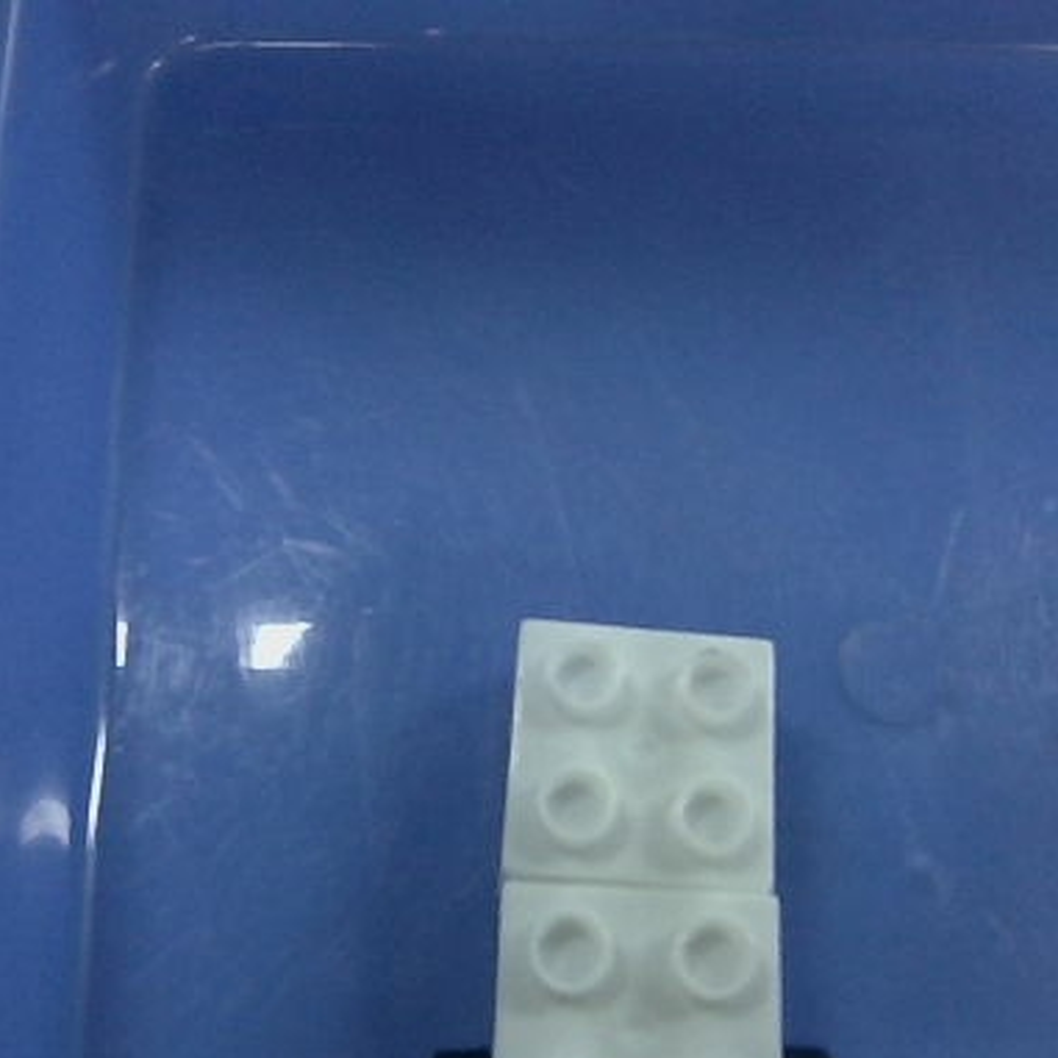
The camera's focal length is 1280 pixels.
Am I right that the block at pixel (642, 751) is wider than 7.1 centimeters?
[A] Yes
[B] No

B

depth from camera for the block at pixel (642, 751)
[A] 15 centimeters
[B] 25 centimeters
[C] 42 centimeters
[D] 70 centimeters

A

